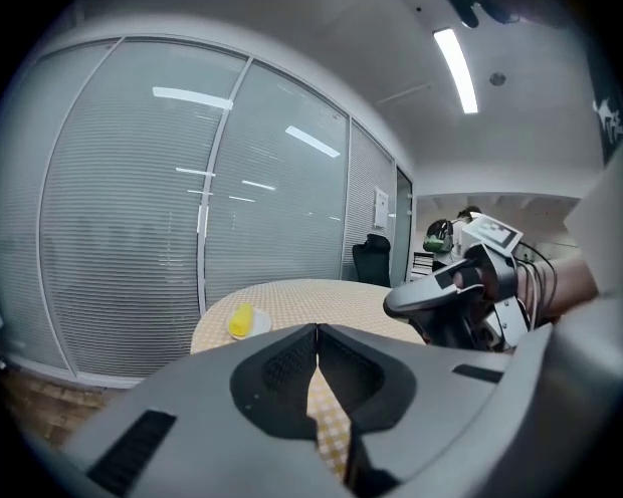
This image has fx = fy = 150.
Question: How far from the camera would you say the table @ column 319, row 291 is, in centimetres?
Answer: 74 centimetres

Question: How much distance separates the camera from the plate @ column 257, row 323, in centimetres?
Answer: 39 centimetres

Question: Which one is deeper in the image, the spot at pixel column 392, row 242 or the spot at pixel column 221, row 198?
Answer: the spot at pixel column 392, row 242

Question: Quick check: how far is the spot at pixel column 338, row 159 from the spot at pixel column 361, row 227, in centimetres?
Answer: 68 centimetres

